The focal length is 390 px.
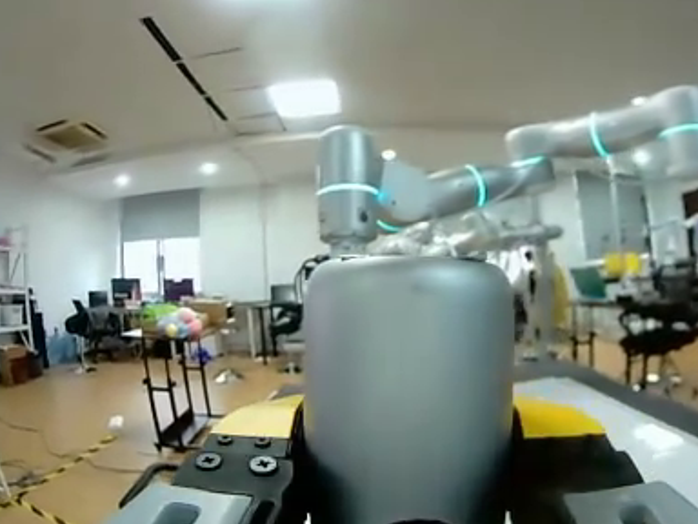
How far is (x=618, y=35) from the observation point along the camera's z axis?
1987mm

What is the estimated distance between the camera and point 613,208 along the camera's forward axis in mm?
4321

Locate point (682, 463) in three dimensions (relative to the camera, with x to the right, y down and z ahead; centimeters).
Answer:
(33.5, 22.8, 24.9)

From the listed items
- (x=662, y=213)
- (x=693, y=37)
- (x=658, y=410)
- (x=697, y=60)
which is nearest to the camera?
(x=658, y=410)

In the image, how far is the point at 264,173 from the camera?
507.4 cm

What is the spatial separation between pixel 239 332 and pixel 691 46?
6.019m

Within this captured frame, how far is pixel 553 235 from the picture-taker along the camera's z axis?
1969 millimetres

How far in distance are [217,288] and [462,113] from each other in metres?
3.779

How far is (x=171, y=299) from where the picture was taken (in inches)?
196.88

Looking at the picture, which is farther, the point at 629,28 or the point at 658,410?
the point at 629,28

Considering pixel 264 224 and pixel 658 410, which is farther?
pixel 264 224

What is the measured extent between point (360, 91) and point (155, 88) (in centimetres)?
184.0

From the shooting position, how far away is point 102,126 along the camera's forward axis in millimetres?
3191

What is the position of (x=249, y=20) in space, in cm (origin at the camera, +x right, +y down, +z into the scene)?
(-70.2, -151.1, 207.3)

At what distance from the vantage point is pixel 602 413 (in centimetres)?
45.2

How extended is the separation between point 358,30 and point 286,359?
3952mm

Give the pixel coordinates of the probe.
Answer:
[406,388]

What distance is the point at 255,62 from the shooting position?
102.42 inches
